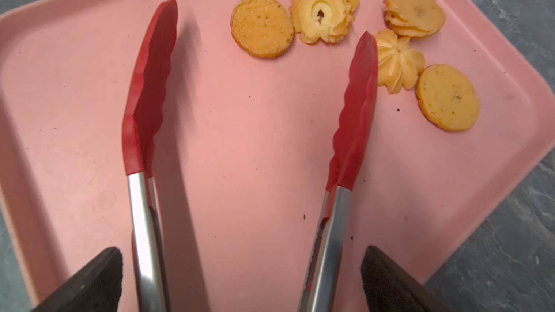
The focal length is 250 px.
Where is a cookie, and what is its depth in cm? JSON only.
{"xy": [448, 101], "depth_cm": 15.7}
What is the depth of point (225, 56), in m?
0.154
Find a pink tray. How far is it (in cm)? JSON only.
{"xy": [244, 139], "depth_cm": 13.9}
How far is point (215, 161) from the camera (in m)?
0.133
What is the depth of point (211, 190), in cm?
12.8
